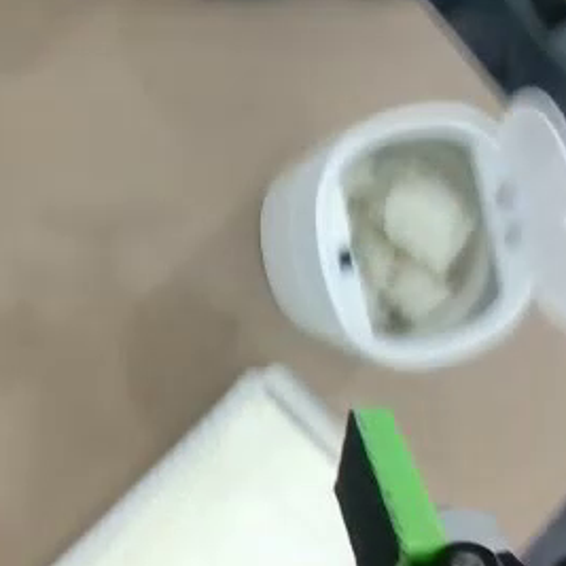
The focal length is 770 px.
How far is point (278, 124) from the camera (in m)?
0.534
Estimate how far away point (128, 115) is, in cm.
51.9
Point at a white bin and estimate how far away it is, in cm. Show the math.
Position in the image: (537, 246)
Edge pixels: (397, 109), (460, 360)
Span in pixels = sqrt((460 - 397)^2 + (360 - 109)^2) = 259 px
Physical span ≈ 14.3 cm
Distance from the camera = focal length * physical span / span in pixels = 770 * 14.3 / 259 = 42.5 cm
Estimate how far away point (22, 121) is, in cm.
51.0
